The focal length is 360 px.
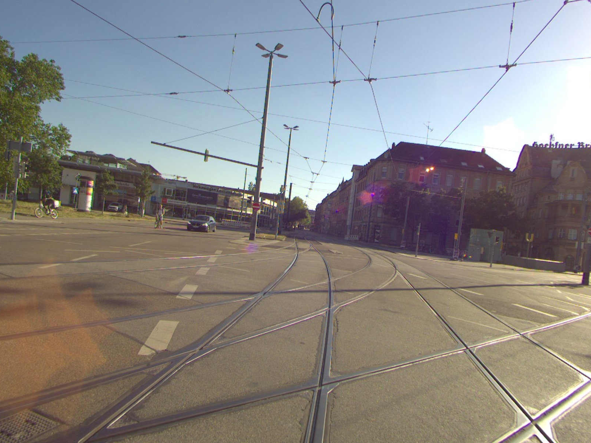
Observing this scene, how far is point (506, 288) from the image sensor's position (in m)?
14.8

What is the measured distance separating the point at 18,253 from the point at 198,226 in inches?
877

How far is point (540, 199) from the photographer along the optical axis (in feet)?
248

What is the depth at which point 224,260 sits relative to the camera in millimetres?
12953

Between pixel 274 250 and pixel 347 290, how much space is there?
11.5 meters

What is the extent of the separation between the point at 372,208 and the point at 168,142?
49146mm

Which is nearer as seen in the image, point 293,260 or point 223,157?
point 293,260

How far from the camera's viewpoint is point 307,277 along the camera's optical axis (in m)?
11.1

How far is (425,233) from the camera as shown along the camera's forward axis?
67.6m

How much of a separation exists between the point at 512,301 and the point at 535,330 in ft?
13.1

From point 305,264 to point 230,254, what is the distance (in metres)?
3.19

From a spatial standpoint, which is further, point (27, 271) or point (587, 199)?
point (587, 199)

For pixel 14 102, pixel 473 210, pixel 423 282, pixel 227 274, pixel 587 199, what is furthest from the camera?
pixel 587 199

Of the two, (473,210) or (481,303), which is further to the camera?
(473,210)

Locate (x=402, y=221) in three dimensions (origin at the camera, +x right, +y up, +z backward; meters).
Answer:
(17.89, -0.03, -61.14)

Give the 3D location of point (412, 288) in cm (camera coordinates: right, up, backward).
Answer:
(378, -208, -1177)

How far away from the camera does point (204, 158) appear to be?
2723 cm

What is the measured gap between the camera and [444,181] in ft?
222

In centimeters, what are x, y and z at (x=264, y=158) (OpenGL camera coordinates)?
(-233, 455, -2736)

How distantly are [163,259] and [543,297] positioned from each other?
13499mm

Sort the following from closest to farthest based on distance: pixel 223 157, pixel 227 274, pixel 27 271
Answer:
pixel 27 271, pixel 227 274, pixel 223 157

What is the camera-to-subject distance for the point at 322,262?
661 inches

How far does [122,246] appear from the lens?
1294cm
